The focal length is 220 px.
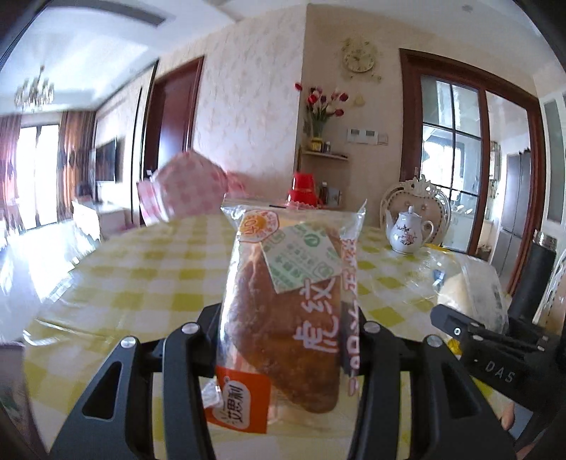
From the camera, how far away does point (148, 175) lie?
2.235 metres

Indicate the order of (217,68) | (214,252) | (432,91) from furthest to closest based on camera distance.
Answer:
(217,68) → (432,91) → (214,252)

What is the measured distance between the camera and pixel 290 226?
0.311 ft

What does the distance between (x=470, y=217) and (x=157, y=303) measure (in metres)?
2.090

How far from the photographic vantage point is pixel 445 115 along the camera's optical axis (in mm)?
1251

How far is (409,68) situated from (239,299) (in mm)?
2058

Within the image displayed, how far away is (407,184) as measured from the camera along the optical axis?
4.534 ft

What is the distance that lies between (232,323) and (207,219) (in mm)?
928

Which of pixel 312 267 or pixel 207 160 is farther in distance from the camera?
pixel 207 160

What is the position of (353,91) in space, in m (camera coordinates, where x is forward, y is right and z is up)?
(1.410, 0.564, 1.120)

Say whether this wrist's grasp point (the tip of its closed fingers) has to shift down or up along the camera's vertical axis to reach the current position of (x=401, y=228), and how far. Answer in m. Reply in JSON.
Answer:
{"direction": "up", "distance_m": 0.049}

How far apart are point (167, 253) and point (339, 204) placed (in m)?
1.365

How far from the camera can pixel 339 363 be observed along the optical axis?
6.6cm

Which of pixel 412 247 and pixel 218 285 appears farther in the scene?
pixel 412 247

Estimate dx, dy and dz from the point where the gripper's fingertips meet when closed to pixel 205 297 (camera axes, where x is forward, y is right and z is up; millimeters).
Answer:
(233, -138, -80)

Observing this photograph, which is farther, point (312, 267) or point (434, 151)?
point (434, 151)

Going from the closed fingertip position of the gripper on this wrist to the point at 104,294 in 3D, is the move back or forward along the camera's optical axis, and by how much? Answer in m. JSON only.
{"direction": "forward", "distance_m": 0.165}

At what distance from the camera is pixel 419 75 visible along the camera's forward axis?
1.203 m

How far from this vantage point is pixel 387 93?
4.295 feet

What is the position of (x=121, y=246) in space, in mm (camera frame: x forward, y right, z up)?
(522, -480, -41)

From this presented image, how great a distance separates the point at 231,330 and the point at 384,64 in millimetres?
2012

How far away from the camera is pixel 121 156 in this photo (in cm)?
243.9

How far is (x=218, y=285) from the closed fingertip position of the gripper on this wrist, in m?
0.315

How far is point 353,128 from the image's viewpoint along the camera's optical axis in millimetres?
1487

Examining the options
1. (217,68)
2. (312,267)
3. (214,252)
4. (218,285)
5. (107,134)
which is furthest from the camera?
(107,134)

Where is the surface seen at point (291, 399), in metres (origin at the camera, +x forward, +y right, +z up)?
(0.058, 0.003, -0.056)

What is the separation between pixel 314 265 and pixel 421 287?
0.508 meters
